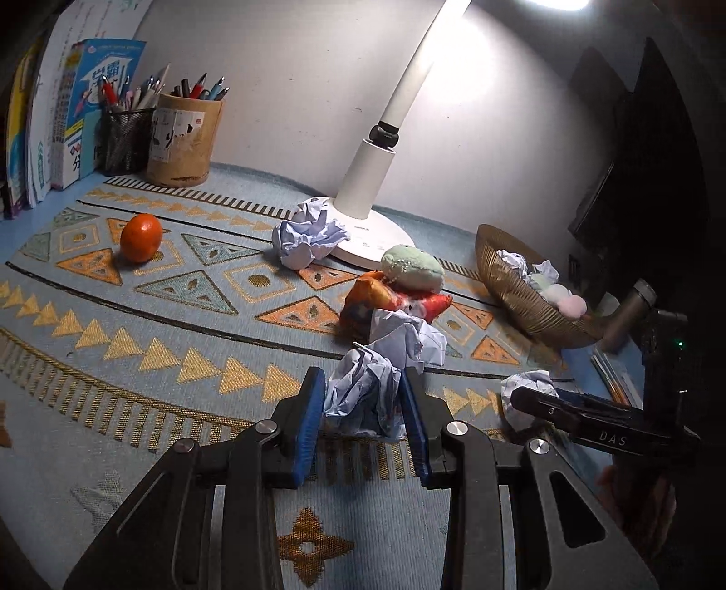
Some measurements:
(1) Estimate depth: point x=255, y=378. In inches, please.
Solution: 6.2 inches.
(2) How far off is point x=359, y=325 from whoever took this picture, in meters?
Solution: Maybe 0.212 meters.
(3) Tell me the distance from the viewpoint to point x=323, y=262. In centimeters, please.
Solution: Maybe 28.0 centimeters.
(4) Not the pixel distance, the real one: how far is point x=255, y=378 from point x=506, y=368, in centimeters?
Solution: Around 24.9 centimeters.
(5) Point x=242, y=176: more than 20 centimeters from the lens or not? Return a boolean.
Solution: True
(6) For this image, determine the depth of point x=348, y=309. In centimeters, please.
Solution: 20.8 centimeters.
